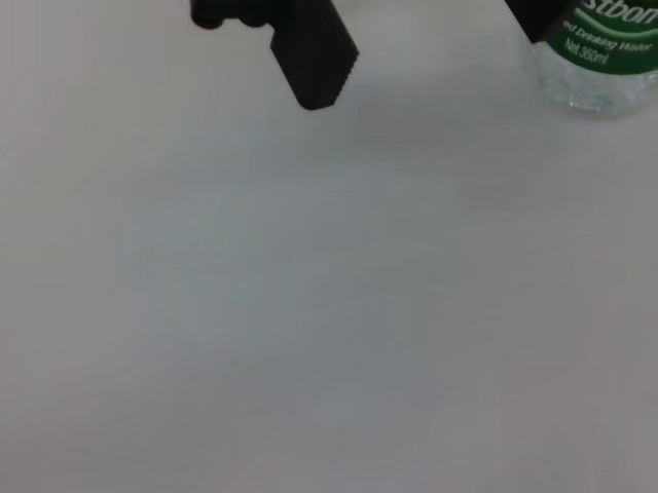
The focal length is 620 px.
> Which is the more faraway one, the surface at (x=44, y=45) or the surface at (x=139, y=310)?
the surface at (x=44, y=45)
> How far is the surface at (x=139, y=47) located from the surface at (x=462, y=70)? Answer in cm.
15.3 cm
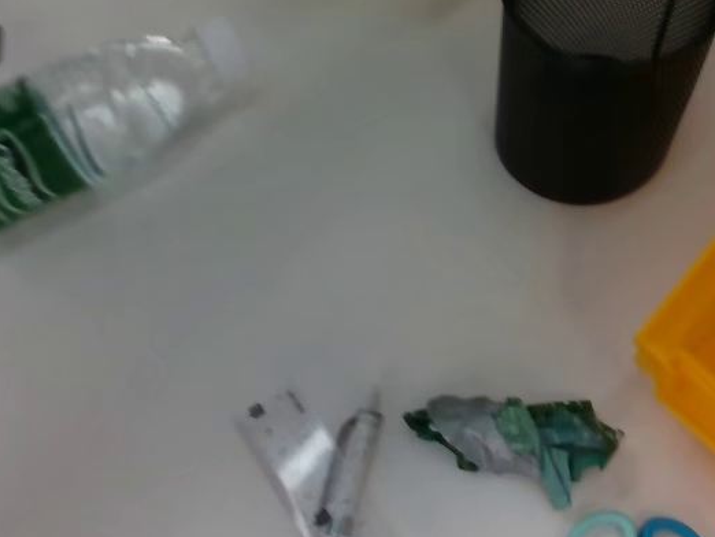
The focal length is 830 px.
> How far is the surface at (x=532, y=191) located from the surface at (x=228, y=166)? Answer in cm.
14.9 cm
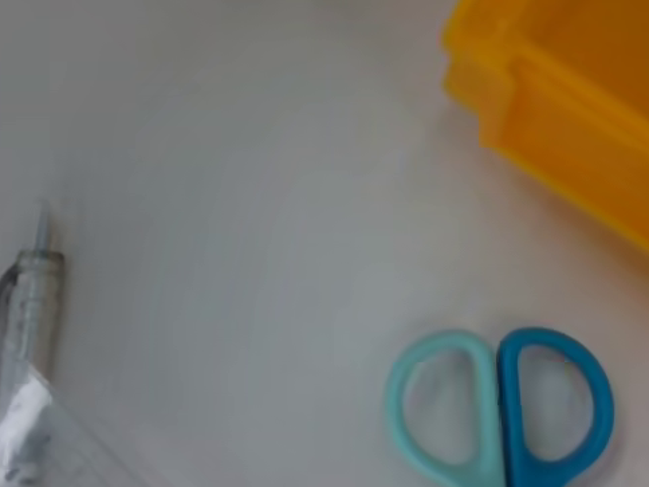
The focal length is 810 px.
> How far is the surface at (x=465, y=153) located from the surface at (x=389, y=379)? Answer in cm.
6.2 cm
